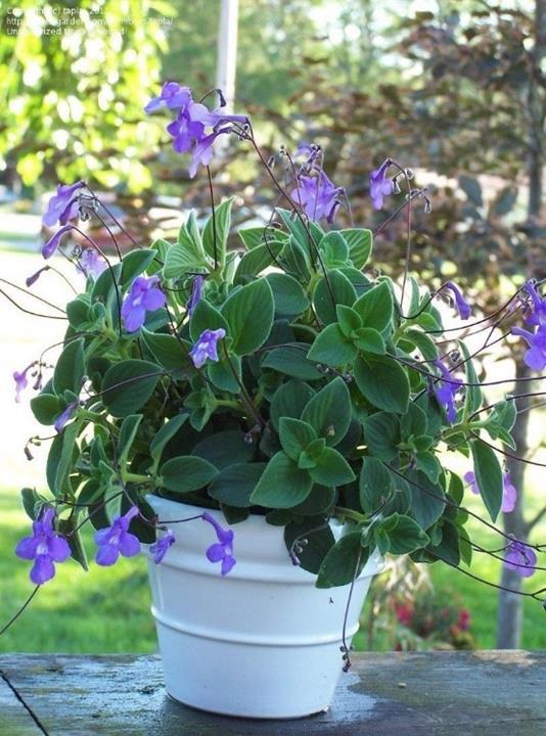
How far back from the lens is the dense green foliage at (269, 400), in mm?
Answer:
approximately 1150 millimeters
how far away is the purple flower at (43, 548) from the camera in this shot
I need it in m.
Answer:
approximately 1.090 meters
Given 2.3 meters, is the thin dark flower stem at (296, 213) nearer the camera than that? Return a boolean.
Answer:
true
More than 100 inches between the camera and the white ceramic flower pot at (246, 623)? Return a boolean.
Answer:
false
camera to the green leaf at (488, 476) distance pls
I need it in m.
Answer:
approximately 1.190 meters
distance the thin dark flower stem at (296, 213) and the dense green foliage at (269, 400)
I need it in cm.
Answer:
approximately 15.2 centimeters
